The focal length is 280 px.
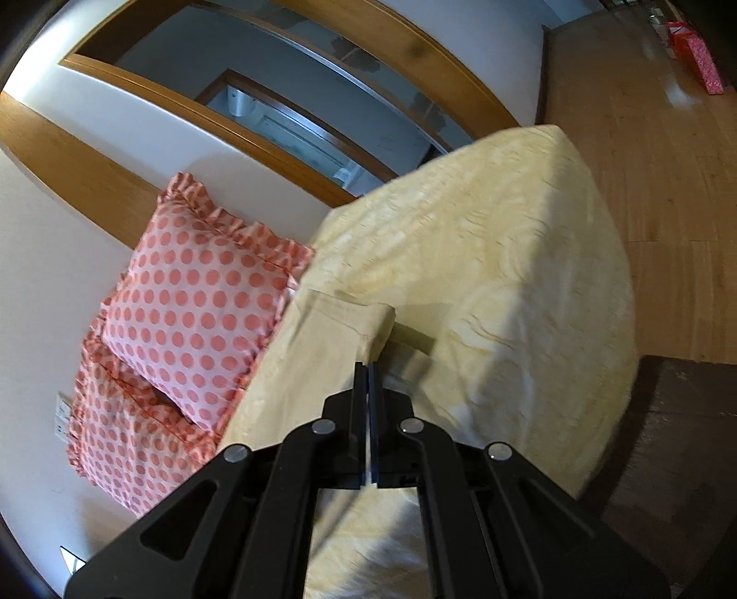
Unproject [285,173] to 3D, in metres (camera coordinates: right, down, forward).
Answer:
(-0.212, -0.335, 0.660)

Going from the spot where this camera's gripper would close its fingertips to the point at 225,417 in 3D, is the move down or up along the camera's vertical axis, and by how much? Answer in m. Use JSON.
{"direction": "down", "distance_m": 0.181}

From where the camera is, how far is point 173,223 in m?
0.45

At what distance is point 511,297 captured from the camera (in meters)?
0.11

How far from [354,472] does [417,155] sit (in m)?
2.85

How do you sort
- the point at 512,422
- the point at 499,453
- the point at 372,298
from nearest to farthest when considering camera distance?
the point at 499,453 < the point at 512,422 < the point at 372,298

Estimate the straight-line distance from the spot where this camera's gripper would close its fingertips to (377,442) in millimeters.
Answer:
52

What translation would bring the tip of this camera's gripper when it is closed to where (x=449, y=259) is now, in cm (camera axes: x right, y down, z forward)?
(4.5, -6.0, 2.5)

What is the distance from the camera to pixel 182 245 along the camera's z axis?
44.3 centimetres

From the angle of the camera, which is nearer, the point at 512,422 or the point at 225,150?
the point at 512,422

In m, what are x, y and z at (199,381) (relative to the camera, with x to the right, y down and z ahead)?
(-0.311, 0.146, 0.442)

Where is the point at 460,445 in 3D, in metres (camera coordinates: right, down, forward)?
(0.028, 0.043, 0.075)

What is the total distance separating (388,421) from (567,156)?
174 millimetres

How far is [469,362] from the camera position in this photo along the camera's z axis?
111mm

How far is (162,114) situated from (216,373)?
71.1cm

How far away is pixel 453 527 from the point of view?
0.139 feet

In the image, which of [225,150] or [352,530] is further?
[225,150]

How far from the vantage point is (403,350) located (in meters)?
0.14

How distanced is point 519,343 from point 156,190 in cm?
77.7

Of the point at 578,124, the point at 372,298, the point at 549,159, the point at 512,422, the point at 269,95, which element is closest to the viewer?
the point at 512,422

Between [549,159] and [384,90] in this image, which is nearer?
[549,159]

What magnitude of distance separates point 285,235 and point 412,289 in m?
0.58

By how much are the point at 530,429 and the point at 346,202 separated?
72.5cm

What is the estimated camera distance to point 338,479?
0.07 m

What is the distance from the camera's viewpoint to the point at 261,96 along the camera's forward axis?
1.75m

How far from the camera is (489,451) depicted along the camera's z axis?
0.216ft

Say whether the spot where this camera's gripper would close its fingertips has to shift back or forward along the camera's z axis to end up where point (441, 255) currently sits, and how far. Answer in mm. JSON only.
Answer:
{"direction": "forward", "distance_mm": 33}
